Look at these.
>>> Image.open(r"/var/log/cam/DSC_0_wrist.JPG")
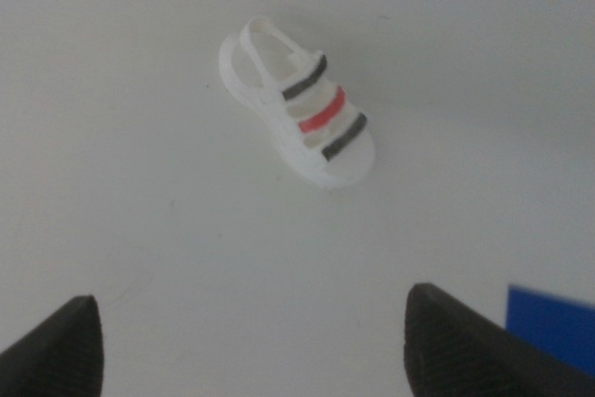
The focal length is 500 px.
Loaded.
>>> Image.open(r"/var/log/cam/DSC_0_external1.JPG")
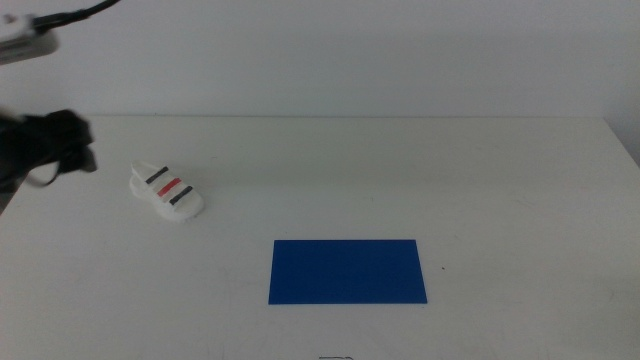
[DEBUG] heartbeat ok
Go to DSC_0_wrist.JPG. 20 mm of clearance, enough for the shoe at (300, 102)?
no

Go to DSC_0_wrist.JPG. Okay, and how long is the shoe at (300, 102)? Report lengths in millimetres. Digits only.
126

